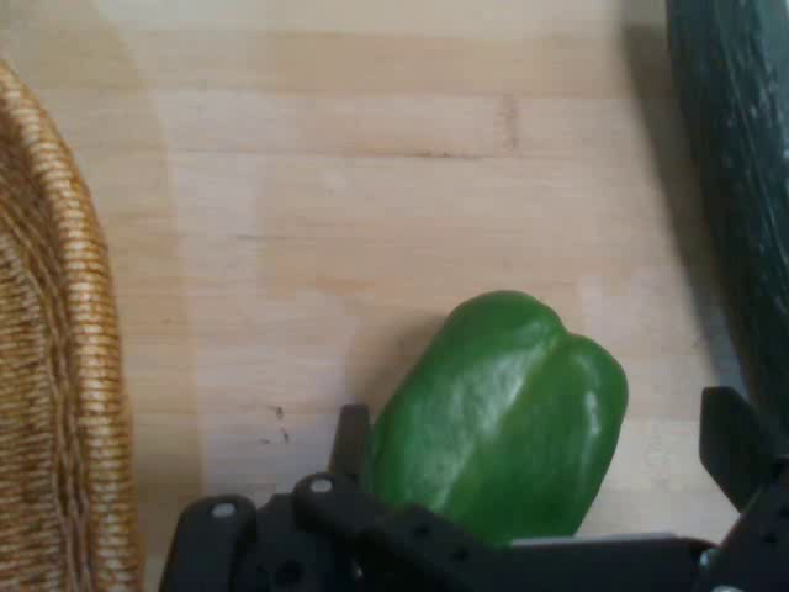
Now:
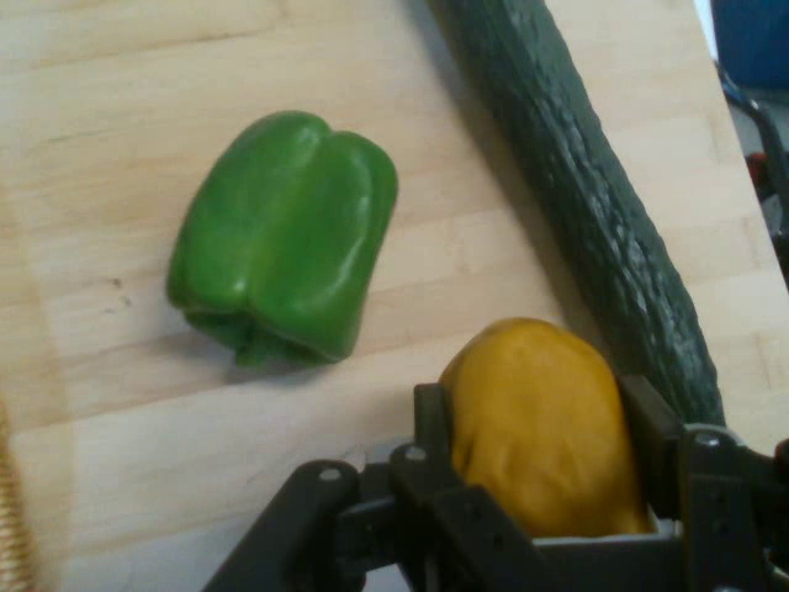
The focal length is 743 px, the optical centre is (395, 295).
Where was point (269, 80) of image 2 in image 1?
[483, 215]
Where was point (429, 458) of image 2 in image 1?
out of view
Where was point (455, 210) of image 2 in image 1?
[664, 409]
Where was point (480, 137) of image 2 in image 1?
[709, 328]
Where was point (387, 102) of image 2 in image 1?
[610, 266]
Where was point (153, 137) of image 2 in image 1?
[347, 255]
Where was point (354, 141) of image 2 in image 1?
[592, 350]
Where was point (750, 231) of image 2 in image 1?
out of view
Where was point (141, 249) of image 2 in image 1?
[309, 379]
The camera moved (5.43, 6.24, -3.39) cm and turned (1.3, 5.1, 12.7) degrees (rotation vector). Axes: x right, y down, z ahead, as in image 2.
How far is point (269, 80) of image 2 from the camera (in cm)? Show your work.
Same point in image 1: (483, 215)
Lens distortion: small
With the camera's turn undone = (483, 215) rotated by (-1.3, -5.1, -12.7) degrees = (399, 222)
Parallax in y = 222 - 80 = 142 px
Pixels from centre = 222 - 295 = -73 px
Depth = (focal length · move down - pixels from centre · move ahead) / parallax = (743 · 6.24 - (-73) · (-3.39)) / 142 = (4636.32 - 247.47) / 142 = 4388.85 / 142 = 30.9 cm
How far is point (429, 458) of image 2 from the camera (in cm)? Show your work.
Same point in image 1: out of view, so can't triangulate
Depth by eye ≈ 13.8 cm
